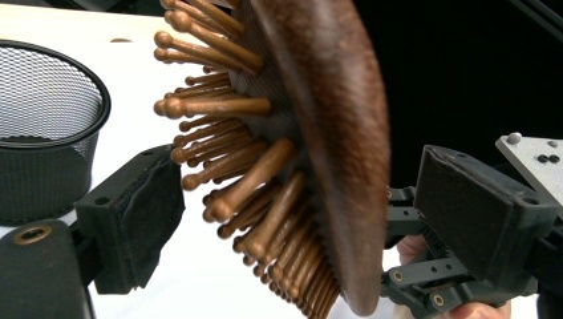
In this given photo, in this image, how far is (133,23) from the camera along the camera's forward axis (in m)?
0.46

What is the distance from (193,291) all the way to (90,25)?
0.39m

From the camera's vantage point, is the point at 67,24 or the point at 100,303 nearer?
the point at 100,303

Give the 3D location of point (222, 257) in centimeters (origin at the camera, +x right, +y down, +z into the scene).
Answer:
(-5.7, 9.4, 27.7)

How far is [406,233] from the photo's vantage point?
0.19 m

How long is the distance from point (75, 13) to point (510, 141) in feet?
1.69

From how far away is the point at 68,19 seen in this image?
0.39 m

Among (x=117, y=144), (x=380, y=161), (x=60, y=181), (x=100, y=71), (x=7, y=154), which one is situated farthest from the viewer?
(x=100, y=71)

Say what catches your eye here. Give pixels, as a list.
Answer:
- black wire-mesh cup (45, 125)

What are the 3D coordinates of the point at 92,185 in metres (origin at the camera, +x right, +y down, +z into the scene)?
(-0.167, 0.023, 0.252)

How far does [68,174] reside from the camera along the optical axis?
7.71 inches

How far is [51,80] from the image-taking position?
201 millimetres

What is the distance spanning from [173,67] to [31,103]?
0.22 metres

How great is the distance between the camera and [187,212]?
0.29 m

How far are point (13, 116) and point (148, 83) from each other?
0.17 m

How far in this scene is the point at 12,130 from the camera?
228mm

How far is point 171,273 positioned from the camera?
0.800ft

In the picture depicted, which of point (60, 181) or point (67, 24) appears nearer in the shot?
point (60, 181)
